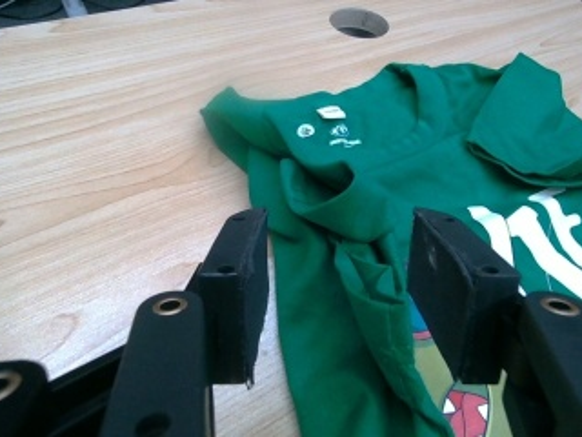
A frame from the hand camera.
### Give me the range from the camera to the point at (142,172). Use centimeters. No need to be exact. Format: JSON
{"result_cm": 21}

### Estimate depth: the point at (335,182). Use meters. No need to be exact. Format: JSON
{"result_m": 0.17}

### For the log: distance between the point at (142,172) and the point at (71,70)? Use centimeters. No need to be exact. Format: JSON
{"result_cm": 10}

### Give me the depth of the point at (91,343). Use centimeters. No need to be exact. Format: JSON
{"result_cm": 15}

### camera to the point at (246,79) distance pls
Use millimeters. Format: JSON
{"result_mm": 263}

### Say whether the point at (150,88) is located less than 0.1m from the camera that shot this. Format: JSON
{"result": false}

